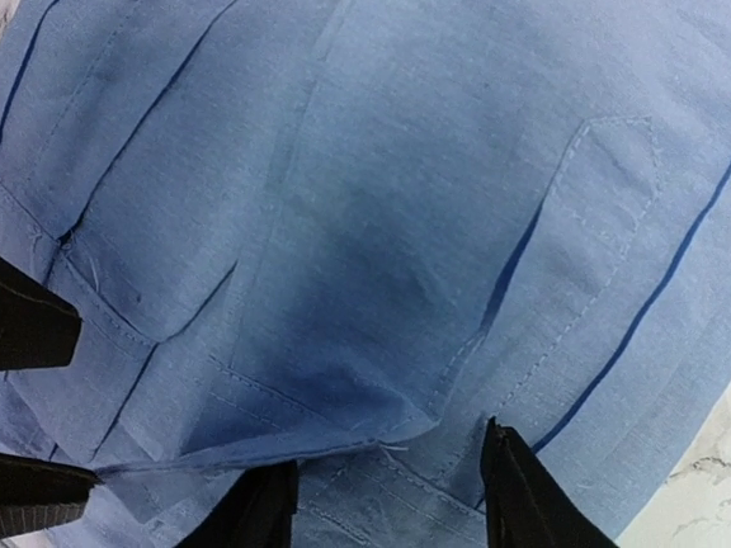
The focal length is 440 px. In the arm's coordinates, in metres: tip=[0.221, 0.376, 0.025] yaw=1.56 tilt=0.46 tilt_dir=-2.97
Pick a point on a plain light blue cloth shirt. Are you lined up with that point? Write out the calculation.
Plain light blue cloth shirt: at (359, 198)
Where the gripper would land: (384, 449)
Gap right in the image: about -0.005 m
Gap up in the image: about 0.062 m
Image right, in the arm's axes = (cos(yaw), sin(yaw)) = (cos(1.56), sin(1.56)) = (0.011, 1.000)
Image up, in the arm's axes = (-sin(yaw), cos(yaw)) = (-1.000, 0.011)
Move = gap right * image right + gap up * image up = -0.005 * (0.011, 1.000) + 0.062 * (-1.000, 0.011) = (-0.062, -0.004) m
Target = tip + move = (0.221, 0.376) + (-0.062, -0.004) = (0.159, 0.372) m
Length of the move = sqrt((-0.062)^2 + (-0.004)^2) = 0.062 m
Lined up (within 0.02 m)? 0.062 >= 0.02, so no
